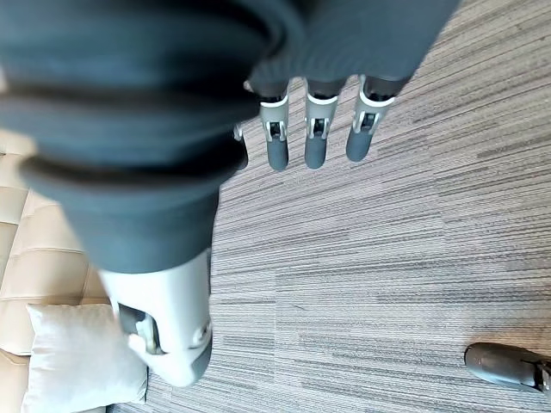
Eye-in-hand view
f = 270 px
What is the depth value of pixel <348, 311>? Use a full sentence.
Pixel <348, 311> appears at a camera distance of 64.5 cm.
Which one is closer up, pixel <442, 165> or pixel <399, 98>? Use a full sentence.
Comparing how far pixel <442, 165> and pixel <399, 98> are from the camera, the nearer is pixel <442, 165>.
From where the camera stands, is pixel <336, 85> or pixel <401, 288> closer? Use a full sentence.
Comparing how far pixel <336, 85> and pixel <401, 288> are from the camera, the nearer is pixel <336, 85>.
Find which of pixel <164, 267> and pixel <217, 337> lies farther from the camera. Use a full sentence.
Of the two, pixel <164, 267> and pixel <217, 337>, the farther is pixel <217, 337>.
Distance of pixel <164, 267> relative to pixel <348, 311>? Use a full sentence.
Pixel <348, 311> and pixel <164, 267> are 64.9 cm apart.
